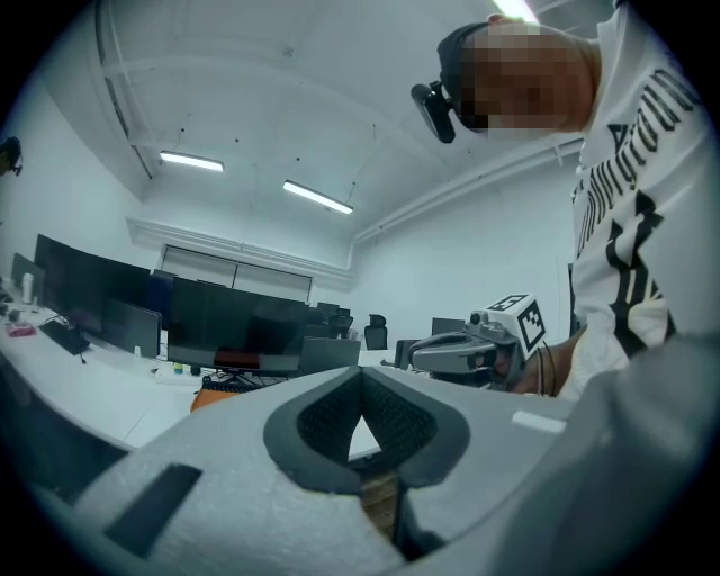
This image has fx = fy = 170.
Q1. please estimate depth for the surface at x=235, y=161
Answer in cm. No need to be exact. Write numbers in words.
A1. two hundred twenty-eight centimetres

Q2. dist the surface at x=235, y=279 to the surface at x=236, y=214? Answer in cm. No need to be exact. Write numbers in words.
A2. one hundred forty-six centimetres

Q3. Looking at this photo, what's the depth of the surface at x=353, y=369? Answer in cm. No need to be exact. Write numbers in words.
A3. ten centimetres

Q4. Looking at this photo, what's the depth of the surface at x=294, y=244? Answer in cm. No need to be exact. Write numbers in words.
A4. three hundred seventy-five centimetres

